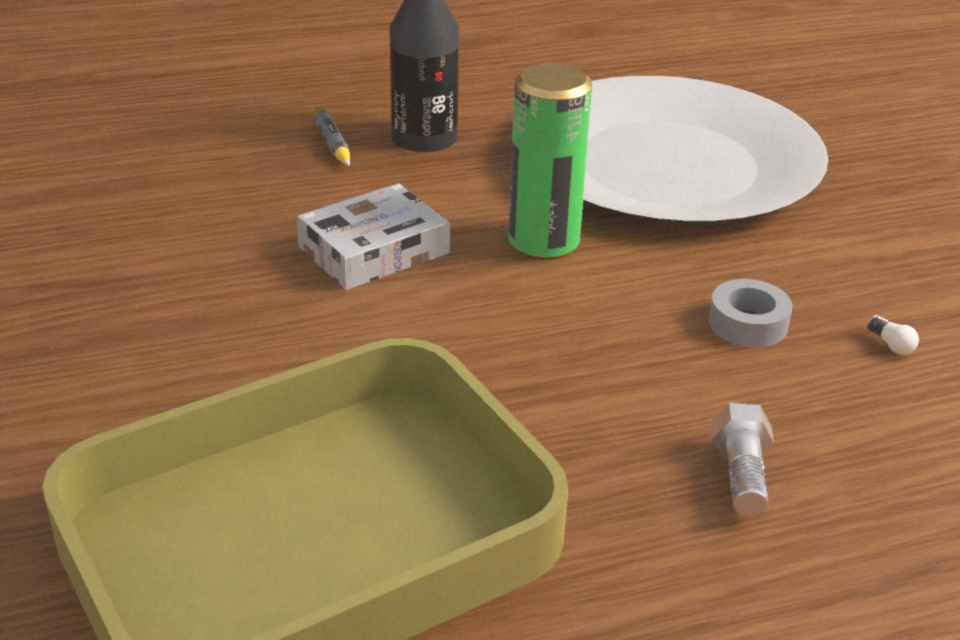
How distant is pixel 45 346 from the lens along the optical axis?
0.823 metres

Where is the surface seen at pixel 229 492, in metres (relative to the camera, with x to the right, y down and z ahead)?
(-0.141, 0.097, 0.712)

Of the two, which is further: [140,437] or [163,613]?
[140,437]

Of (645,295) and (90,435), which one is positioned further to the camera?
(645,295)

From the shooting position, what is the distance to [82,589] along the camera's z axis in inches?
24.55

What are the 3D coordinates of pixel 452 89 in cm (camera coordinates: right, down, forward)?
(-2.2, -18.9, 103.2)

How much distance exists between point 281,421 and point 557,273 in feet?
0.825

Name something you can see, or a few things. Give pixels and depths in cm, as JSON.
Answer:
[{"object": "box", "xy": [373, 235], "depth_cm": 89.2}, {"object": "marker", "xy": [331, 135], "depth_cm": 104.4}]

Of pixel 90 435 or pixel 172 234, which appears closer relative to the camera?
pixel 90 435

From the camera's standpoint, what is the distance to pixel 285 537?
684 millimetres

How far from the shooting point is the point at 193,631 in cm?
63.0

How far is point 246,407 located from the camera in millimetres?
732

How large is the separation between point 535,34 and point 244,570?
2.451 feet

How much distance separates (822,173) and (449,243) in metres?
0.305

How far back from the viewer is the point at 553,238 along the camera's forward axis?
35.71 inches

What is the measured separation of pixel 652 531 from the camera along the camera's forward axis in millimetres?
699

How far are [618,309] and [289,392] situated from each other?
0.819 ft

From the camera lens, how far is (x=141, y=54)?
119.7 cm
